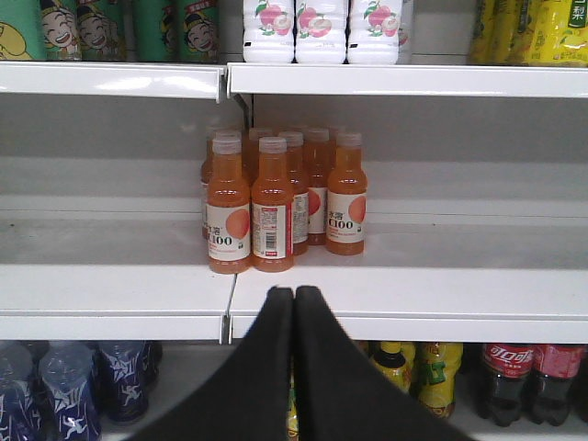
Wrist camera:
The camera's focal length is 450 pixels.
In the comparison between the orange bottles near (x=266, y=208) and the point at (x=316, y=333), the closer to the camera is the point at (x=316, y=333).
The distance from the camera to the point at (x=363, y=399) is 6.9 centimeters.
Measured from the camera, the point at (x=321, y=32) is 53.9 centimeters away.
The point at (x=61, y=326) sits 55.5 centimeters from the camera.
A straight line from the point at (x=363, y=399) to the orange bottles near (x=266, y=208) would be 57.5 centimeters long.
